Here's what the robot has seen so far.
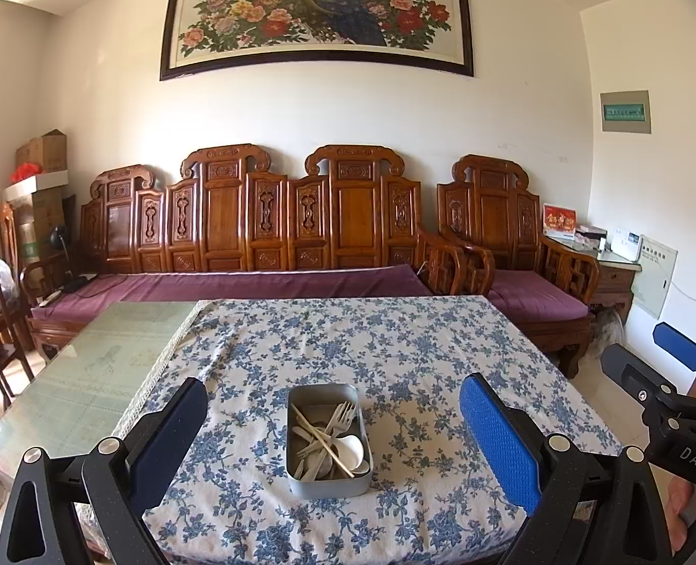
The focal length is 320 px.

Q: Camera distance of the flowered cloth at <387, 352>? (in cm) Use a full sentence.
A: Relative to the camera, the flowered cloth at <387, 352> sits at a depth of 74.4 cm.
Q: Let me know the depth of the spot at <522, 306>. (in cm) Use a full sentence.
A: The spot at <522, 306> appears at a camera distance of 117.7 cm.
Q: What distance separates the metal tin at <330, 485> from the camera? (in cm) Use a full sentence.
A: The z-distance from the camera to the metal tin at <330, 485> is 35.9 cm.
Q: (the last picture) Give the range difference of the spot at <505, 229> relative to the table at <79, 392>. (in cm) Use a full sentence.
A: From the camera, the spot at <505, 229> is more distant than the table at <79, 392> by 118.4 cm.
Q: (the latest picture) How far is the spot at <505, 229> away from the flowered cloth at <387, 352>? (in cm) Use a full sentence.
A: A straight line from the spot at <505, 229> to the flowered cloth at <387, 352> would be 133.9 cm long.
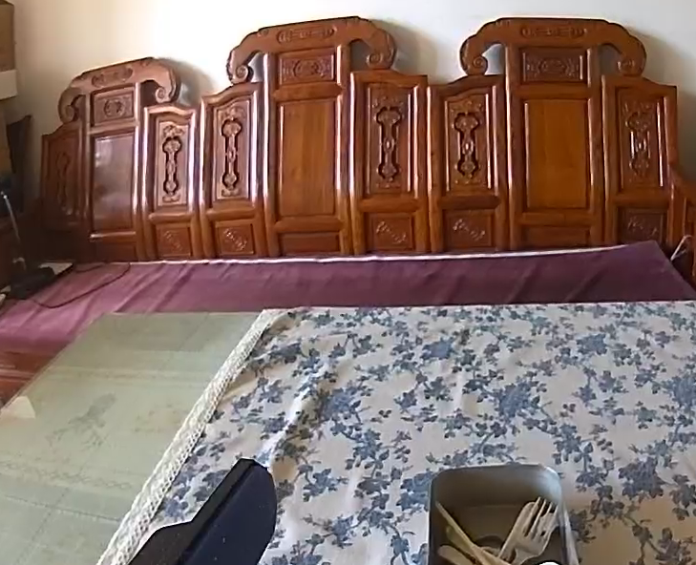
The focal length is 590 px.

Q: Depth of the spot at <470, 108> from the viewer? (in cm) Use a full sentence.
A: The estimated depth of the spot at <470, 108> from the camera is 155.4 cm.
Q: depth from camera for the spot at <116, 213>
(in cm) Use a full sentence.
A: The camera is separated from the spot at <116, 213> by 187.8 cm.
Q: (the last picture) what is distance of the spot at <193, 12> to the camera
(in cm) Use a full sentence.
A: The camera sees the spot at <193, 12> at a depth of 170.8 cm.
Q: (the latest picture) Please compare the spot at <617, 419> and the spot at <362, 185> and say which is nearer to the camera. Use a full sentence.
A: Comparing the spot at <617, 419> with the spot at <362, 185>, the nearer to the camera is the spot at <617, 419>.
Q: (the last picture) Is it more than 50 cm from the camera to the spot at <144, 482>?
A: Yes.
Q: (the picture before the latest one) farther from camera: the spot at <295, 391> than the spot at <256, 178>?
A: No.
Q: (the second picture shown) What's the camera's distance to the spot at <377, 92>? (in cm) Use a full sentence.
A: The camera sees the spot at <377, 92> at a depth of 160.9 cm.
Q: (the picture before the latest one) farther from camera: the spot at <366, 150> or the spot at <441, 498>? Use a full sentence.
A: Seen from the camera, of the spot at <366, 150> and the spot at <441, 498> the further one is the spot at <366, 150>.
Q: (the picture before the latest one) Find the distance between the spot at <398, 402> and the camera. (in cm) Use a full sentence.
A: The camera sees the spot at <398, 402> at a depth of 58.1 cm.
